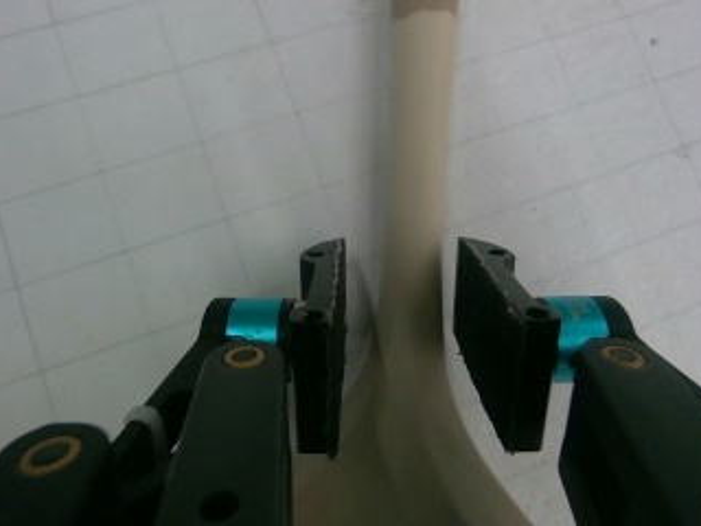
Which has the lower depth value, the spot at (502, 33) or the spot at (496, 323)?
the spot at (496, 323)
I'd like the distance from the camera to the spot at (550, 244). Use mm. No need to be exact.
118 mm
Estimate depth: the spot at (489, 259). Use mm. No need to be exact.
84 mm
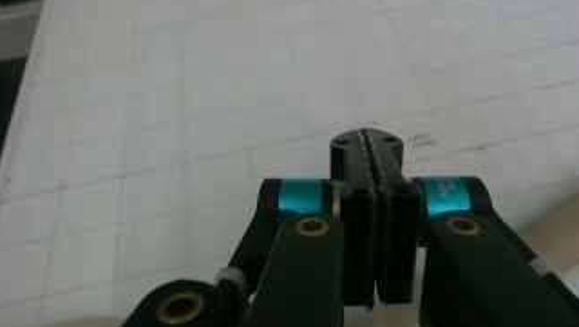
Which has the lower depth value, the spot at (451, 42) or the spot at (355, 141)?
the spot at (355, 141)
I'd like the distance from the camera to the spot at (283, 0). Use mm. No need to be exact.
188 mm
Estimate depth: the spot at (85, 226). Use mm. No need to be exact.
144 mm
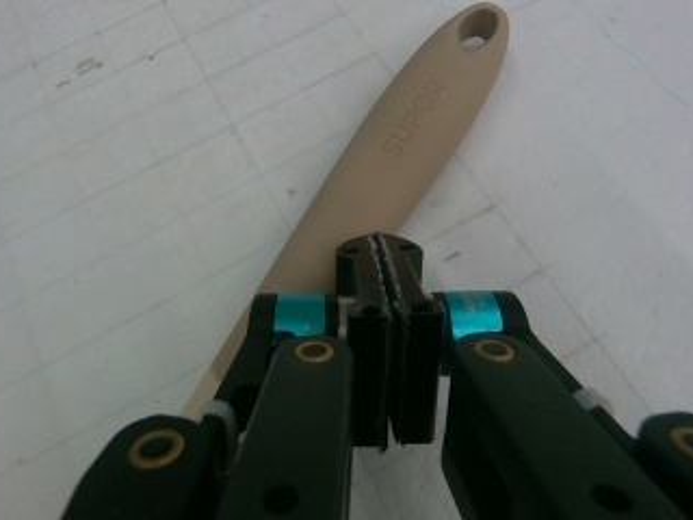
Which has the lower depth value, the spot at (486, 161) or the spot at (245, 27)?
the spot at (486, 161)
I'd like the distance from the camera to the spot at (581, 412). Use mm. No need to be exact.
57 mm
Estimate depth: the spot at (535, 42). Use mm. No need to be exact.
137 mm
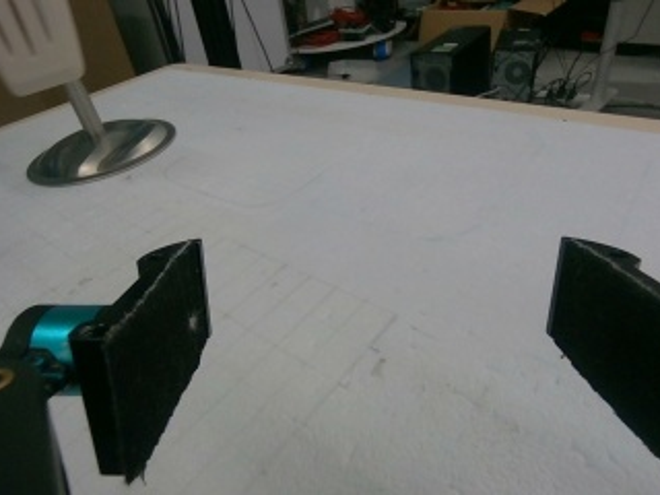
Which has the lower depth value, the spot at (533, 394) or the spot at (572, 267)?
the spot at (572, 267)
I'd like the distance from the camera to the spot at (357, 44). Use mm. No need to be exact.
2788 mm
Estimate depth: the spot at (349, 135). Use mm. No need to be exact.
407 mm
